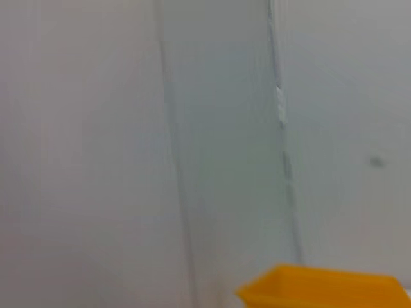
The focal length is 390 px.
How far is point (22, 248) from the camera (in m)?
0.43
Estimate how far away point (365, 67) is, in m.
0.85
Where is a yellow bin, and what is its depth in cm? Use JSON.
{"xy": [327, 289], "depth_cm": 61.0}
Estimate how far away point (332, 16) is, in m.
0.87
